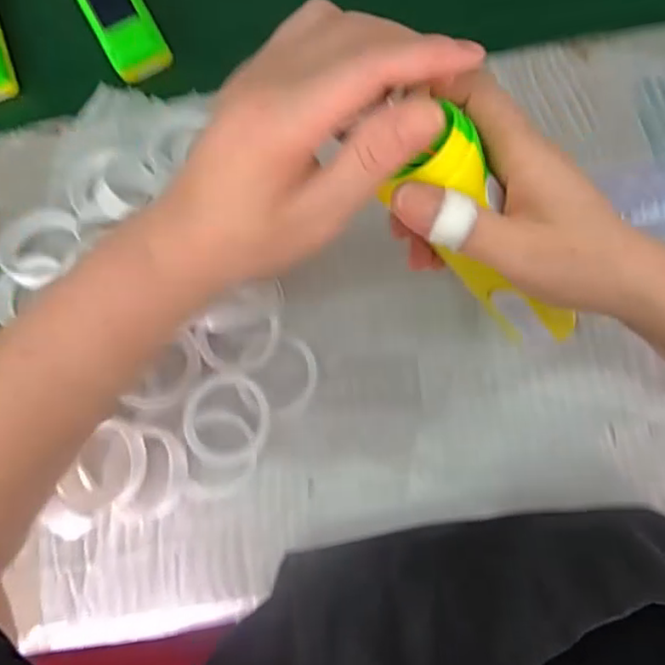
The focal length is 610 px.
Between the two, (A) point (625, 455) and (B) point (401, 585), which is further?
(A) point (625, 455)

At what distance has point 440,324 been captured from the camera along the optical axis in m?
0.40

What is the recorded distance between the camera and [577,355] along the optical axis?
0.39 metres

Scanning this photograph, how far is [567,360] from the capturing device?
15.40 inches

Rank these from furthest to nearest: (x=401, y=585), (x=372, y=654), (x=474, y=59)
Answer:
(x=401, y=585)
(x=372, y=654)
(x=474, y=59)

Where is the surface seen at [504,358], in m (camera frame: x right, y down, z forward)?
(0.115, 0.015, 0.397)

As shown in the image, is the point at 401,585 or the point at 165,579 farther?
the point at 165,579

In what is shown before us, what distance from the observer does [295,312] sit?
413 mm

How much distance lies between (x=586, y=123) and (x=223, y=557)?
37.2cm

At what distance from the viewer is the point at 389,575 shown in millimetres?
280

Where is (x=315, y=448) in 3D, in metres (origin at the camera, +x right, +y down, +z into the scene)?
(-0.008, 0.071, 0.403)

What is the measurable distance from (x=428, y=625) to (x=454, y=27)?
52.3 cm

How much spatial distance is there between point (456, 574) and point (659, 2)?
1.571 feet

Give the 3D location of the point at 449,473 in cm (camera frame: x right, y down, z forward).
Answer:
(7.6, 8.6, 39.2)

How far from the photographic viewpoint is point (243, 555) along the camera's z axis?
393 mm

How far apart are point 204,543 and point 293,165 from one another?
266 mm

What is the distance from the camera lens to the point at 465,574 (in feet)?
0.86

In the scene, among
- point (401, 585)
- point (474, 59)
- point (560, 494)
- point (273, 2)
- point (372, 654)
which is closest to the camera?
point (474, 59)

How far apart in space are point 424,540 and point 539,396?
0.14m

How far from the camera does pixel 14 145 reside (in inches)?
17.11

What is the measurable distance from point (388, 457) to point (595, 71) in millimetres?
305

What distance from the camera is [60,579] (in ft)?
1.33

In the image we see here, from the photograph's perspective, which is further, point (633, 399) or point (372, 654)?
point (633, 399)
